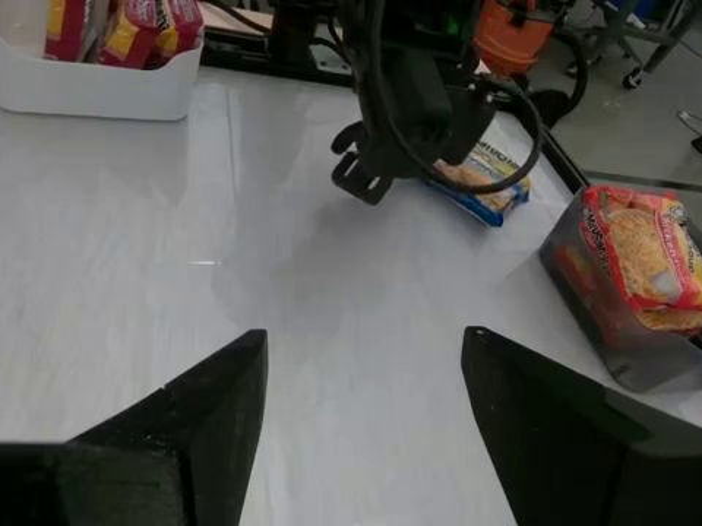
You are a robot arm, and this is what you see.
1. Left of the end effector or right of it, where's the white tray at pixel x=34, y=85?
left
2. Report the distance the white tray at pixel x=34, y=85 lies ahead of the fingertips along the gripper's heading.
0.345 m
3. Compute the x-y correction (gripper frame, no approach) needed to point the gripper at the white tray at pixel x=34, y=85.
left by 0.262 m; up by 0.059 m
